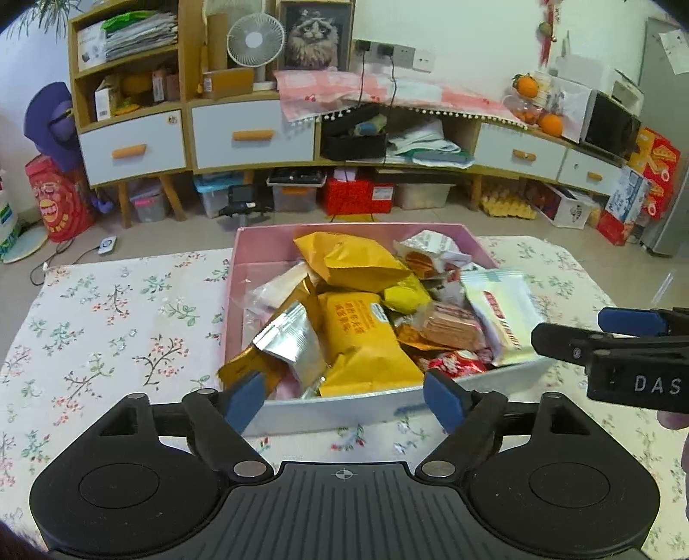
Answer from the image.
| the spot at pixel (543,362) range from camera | 21.1 centimetres |
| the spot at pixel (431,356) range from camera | 22.8 centimetres |
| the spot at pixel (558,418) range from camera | 7.6 centimetres |
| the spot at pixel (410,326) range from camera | 24.3 centimetres |
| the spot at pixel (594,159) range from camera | 101.7 centimetres |
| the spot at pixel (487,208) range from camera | 117.1 centimetres |
